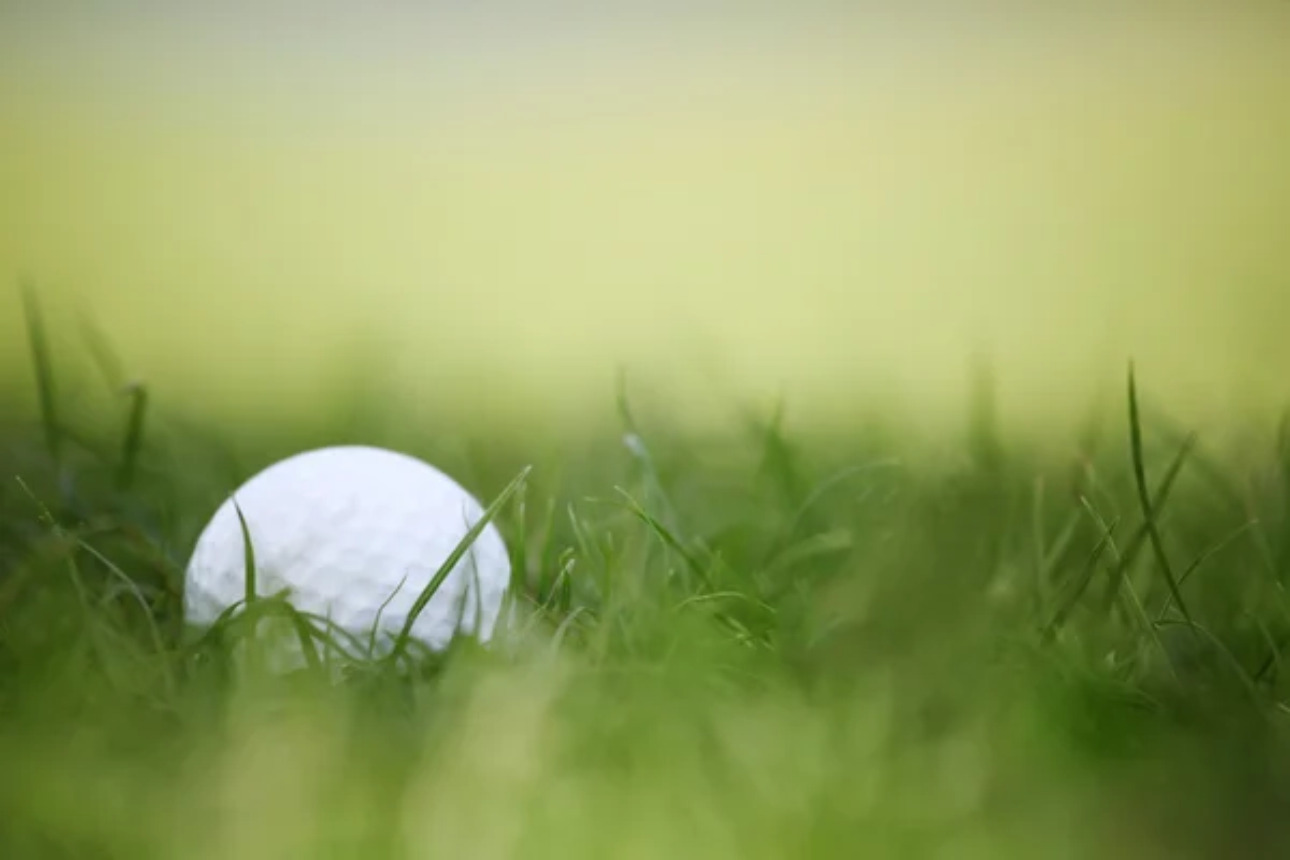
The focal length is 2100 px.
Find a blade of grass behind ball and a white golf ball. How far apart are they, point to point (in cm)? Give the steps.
Blade of grass behind ball: at (1147, 497), depth ≈ 27.1 cm
White golf ball: at (353, 549), depth ≈ 27.8 cm
Gap in the image plane ≈ 10.4 cm
Depth gap = 27.8 - 27.1 = 0.7 cm
Total distance = sqrt(gap in the image plane^2 + depth gap^2) = sqrt(10.4^2 + 0.7^2) = 10.4 cm
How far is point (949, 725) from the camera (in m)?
0.241
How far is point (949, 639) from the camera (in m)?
0.257
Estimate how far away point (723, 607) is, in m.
0.276
